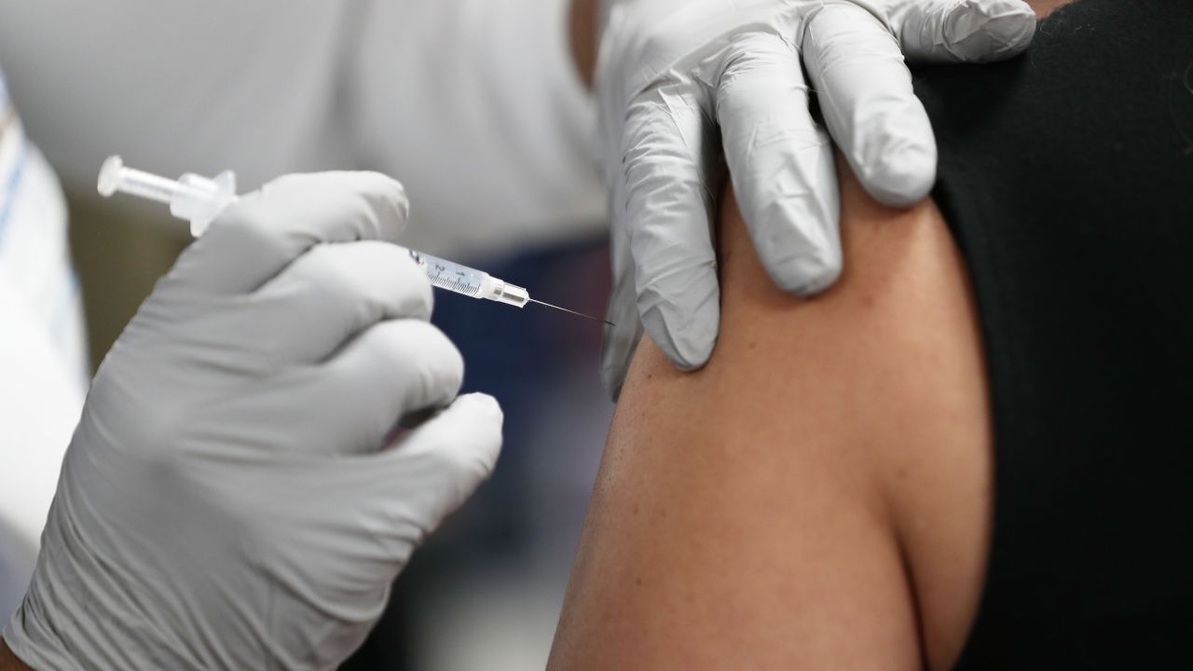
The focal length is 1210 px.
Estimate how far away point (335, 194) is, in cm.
25.7
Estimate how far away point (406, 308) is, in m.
0.262
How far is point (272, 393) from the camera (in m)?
0.247
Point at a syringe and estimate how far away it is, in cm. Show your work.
Pixel: (222, 192)
Opposite edges: (101, 171), (605, 321)
Apparent span = sqrt((605 - 101)**2 + (321 - 171)**2) = 526 px
True span ~ 11.6 cm
Distance = focal length * true span / apparent span = 1210 * 11.6 / 526 = 26.7 cm
